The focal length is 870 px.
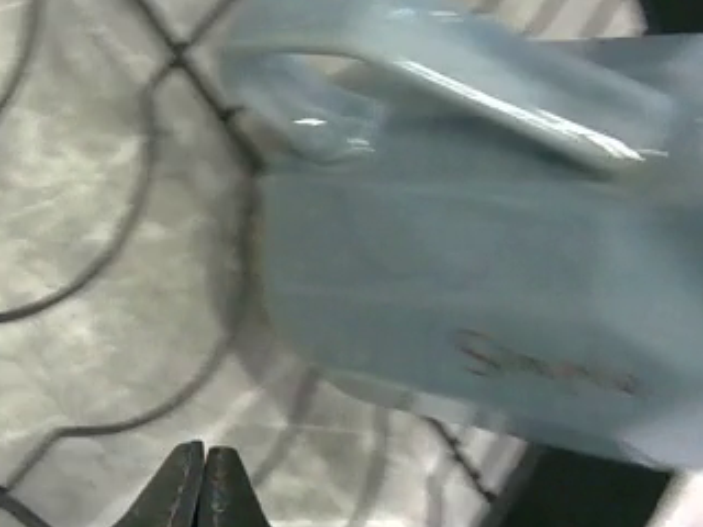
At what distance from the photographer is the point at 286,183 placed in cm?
18.5

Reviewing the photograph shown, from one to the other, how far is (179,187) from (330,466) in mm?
98

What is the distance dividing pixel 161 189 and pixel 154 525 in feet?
0.389

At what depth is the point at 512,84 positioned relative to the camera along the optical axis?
0.146 meters

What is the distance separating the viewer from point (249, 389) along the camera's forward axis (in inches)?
9.02

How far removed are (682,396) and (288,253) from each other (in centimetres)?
8.3

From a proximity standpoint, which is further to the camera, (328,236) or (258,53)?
(328,236)

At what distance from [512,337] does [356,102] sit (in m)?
0.054

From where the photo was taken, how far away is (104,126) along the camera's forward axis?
0.630 feet

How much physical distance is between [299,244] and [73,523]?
86mm

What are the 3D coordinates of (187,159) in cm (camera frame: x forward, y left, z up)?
(20.9, 4.0, 2.5)

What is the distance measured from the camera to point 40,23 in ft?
0.588

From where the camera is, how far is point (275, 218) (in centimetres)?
19.0

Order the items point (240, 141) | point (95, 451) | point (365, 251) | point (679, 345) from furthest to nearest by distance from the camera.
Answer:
1. point (240, 141)
2. point (95, 451)
3. point (365, 251)
4. point (679, 345)

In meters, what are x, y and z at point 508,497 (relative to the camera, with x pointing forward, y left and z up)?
(0.276, -0.049, -0.074)

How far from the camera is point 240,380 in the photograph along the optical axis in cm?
22.7

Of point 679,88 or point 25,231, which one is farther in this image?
point 25,231

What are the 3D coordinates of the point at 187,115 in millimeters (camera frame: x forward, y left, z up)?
(208, 39, 35)

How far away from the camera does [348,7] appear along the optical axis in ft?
0.478

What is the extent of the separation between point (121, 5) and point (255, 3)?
51 mm

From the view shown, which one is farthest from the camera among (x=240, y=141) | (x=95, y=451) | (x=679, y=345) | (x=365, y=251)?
(x=240, y=141)

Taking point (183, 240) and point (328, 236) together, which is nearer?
point (328, 236)

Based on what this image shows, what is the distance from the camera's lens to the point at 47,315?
0.609ft
